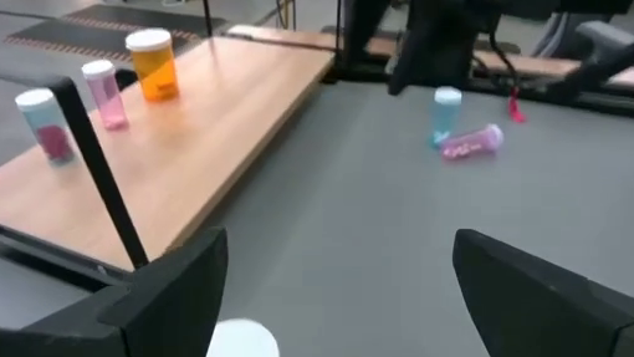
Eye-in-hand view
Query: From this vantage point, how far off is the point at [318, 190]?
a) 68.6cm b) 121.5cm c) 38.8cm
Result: c
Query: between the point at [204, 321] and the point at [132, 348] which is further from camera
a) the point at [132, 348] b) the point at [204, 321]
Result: b
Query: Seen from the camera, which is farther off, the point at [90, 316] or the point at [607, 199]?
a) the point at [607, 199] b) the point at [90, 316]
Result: a
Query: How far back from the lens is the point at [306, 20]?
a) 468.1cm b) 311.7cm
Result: b
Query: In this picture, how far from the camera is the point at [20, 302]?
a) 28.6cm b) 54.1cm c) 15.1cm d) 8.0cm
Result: a
